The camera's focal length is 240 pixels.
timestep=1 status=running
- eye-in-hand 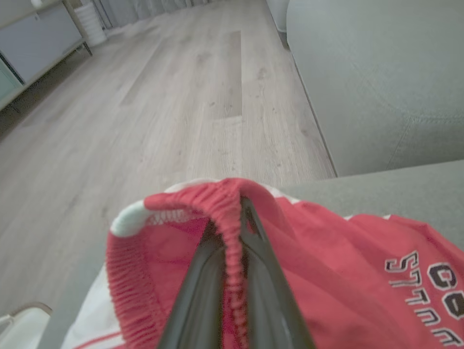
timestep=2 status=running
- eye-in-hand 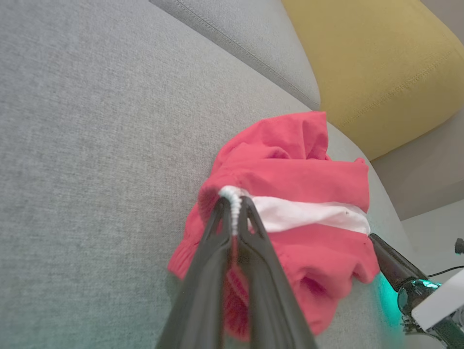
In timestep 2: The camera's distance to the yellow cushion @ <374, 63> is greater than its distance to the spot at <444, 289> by 0.5 m.
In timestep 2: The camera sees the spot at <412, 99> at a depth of 0.6 m.
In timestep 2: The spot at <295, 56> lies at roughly 0.7 m from the camera.
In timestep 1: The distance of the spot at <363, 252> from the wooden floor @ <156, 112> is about 1.3 m.
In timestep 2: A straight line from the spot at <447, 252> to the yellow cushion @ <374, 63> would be 0.7 m long.
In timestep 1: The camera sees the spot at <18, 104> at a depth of 1.8 m.
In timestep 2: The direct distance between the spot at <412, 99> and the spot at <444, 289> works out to 0.6 m.
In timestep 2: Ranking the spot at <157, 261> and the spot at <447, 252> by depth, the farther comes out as the spot at <447, 252>.
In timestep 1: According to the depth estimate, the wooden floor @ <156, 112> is 1.3 m from the camera.
